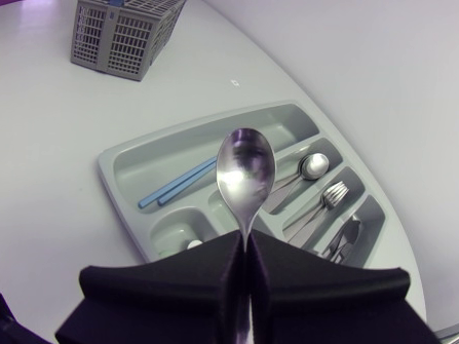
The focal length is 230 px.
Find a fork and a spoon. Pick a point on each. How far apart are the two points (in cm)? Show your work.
Fork: at (297, 232), depth ≈ 30.7 cm
Spoon: at (244, 157), depth ≈ 10.7 cm
Offset in the image plane ≈ 11.1 cm
Depth offset = 30.7 − 10.7 = 20.0 cm
Distance = √(offset in the image plane² + depth offset²) = √(11.1² + 20.0²) = 22.9 cm
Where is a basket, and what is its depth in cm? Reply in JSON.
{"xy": [121, 29], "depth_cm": 25.0}
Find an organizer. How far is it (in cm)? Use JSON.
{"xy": [145, 162], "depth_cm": 24.8}
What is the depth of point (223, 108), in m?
0.397
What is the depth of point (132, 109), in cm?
29.3
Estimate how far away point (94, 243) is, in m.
0.178
